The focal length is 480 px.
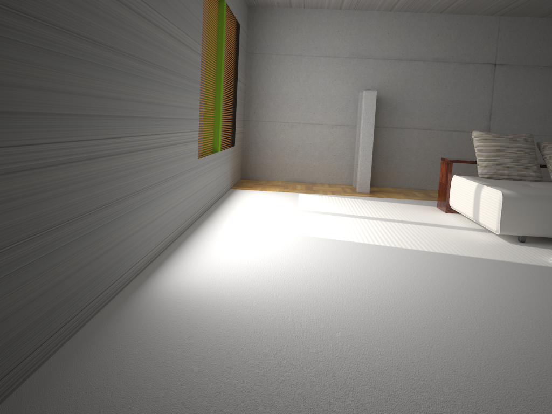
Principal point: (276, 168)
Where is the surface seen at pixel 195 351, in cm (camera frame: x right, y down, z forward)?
(-38, 87, 226)

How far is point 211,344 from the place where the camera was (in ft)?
7.69

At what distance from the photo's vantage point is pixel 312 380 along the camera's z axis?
2.06m

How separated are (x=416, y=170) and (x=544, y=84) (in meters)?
2.67

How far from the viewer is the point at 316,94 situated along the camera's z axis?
28.5 ft

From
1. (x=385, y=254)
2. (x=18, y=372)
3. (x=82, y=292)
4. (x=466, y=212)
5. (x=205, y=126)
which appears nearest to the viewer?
(x=18, y=372)

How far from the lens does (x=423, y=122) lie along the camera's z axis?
8.63 metres

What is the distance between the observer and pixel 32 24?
1.85m

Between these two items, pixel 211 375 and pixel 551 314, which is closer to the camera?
pixel 211 375

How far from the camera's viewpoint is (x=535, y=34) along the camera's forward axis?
330 inches

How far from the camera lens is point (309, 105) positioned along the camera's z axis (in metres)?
8.71

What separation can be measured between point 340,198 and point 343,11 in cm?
353

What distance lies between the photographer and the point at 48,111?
2005mm

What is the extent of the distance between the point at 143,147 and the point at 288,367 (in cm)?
178

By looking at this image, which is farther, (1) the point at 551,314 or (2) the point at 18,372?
(1) the point at 551,314

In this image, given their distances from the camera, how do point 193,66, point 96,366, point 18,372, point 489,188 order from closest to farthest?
1. point 18,372
2. point 96,366
3. point 193,66
4. point 489,188

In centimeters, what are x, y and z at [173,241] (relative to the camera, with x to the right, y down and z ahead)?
(-90, 64, 420)

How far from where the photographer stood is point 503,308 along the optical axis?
3019 mm

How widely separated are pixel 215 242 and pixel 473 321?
2262 mm

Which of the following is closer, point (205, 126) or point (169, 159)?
point (169, 159)

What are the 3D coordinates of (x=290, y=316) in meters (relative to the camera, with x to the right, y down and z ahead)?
(0.08, 0.84, 2.72)

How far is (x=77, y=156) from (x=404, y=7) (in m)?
7.14

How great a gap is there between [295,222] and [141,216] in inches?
91.4
